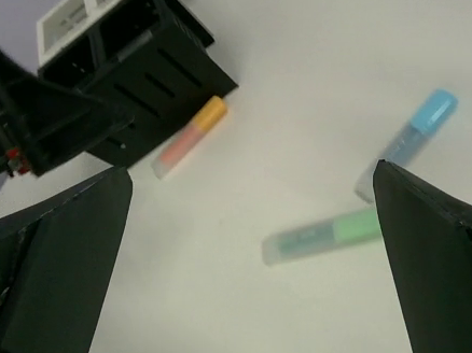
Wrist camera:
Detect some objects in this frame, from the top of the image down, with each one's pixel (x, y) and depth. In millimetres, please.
1. blue capped tube: [441, 103]; 366 mm
2. orange capped tube: [216, 108]; 498 mm

